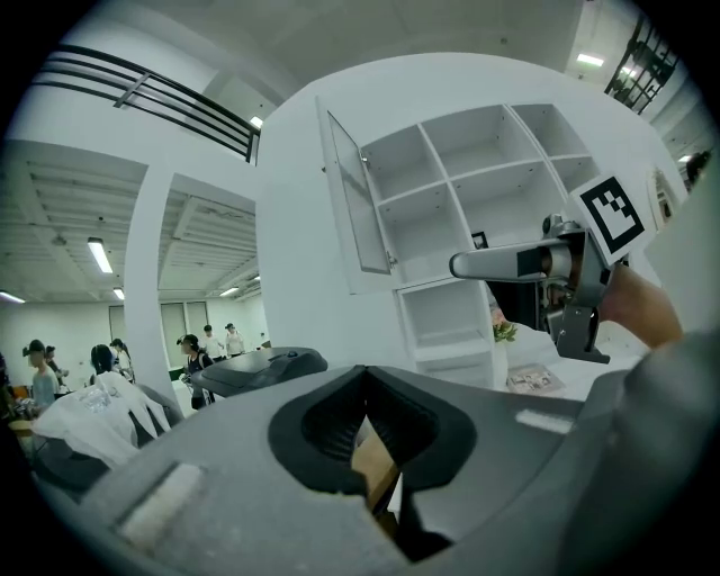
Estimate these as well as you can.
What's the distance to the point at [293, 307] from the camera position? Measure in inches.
around 44.6 in

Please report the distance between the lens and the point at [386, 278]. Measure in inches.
around 19.6 in

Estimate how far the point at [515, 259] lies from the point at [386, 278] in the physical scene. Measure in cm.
around 39.3 cm

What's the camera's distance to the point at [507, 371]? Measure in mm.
around 570 mm

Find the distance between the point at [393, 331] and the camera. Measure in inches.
around 32.6 in

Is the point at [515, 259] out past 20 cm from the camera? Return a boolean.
false

